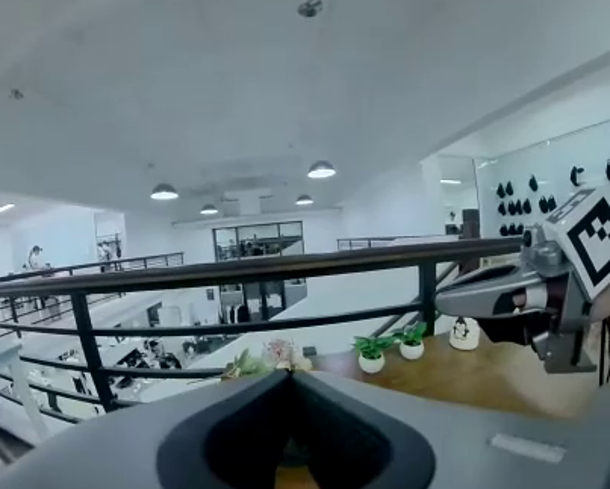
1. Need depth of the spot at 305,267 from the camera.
Close to 71.3 centimeters.
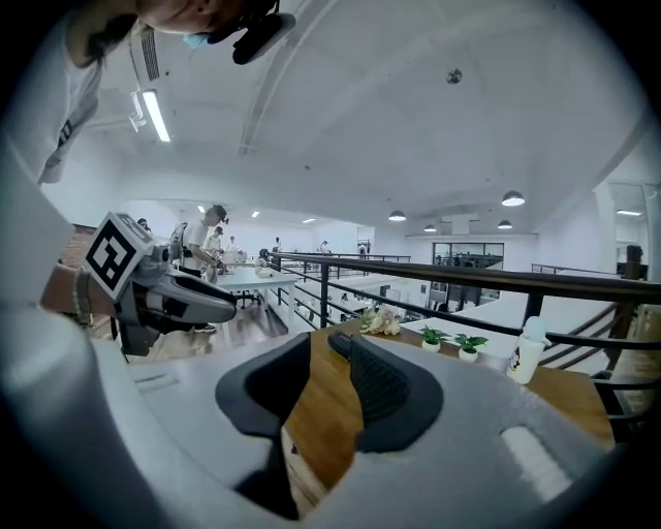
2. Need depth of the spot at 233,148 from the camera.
Close to 277.0 centimeters.
